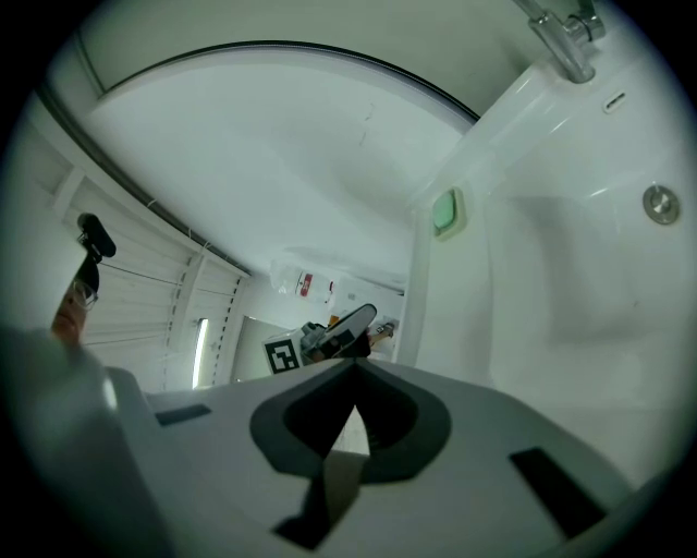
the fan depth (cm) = not in frame
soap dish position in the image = x=447, y=211
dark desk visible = no
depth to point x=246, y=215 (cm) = 84.8
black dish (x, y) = can't see any black dish
